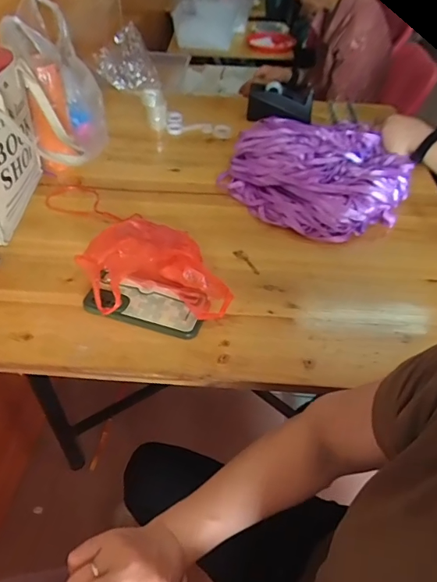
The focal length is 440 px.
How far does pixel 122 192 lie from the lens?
802mm

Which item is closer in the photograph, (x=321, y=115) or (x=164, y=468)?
(x=164, y=468)

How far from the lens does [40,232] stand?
0.720 meters

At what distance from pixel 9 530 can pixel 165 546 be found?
0.856 metres

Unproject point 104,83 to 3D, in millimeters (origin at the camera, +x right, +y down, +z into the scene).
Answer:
(-261, -478, 1010)

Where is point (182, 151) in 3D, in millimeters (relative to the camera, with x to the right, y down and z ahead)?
(-76, -299, 942)

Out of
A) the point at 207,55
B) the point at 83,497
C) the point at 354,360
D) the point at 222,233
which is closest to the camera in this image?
the point at 354,360

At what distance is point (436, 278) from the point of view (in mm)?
686

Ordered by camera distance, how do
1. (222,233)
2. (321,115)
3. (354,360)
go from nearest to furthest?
(354,360)
(222,233)
(321,115)

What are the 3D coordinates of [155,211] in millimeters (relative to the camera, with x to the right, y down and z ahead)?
(-110, -139, 771)

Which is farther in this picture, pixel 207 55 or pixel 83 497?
pixel 207 55

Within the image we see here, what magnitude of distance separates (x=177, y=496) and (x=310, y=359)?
1.199 feet

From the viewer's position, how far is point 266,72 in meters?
1.802

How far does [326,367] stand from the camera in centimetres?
55.3

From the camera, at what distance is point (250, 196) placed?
2.608 feet

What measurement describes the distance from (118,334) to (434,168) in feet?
2.415

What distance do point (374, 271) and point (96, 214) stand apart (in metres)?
0.470

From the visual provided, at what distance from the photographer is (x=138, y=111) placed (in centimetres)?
106.3

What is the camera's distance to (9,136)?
66.3 cm

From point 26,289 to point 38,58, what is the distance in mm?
415

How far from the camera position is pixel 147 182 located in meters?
0.846

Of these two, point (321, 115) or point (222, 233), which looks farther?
point (321, 115)

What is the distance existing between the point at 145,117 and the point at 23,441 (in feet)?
2.909
